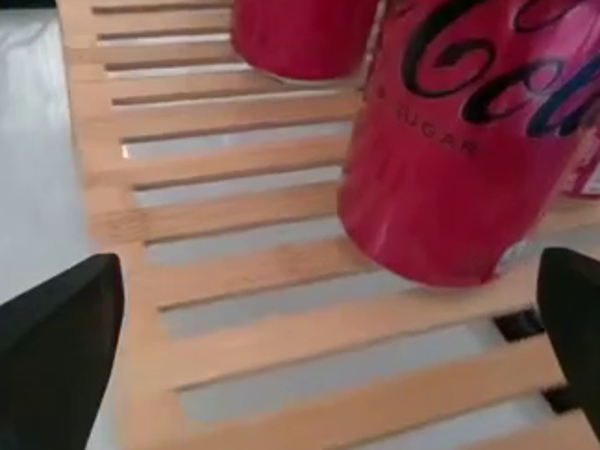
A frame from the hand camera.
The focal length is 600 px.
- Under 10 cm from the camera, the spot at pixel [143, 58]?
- No.
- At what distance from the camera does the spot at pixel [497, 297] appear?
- 20.6 cm.
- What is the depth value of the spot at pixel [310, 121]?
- 25.9 cm.
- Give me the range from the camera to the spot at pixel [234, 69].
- 27.9 cm.
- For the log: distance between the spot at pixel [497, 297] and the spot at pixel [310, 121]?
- 10.7 cm.
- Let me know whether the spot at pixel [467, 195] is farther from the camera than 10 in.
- No.
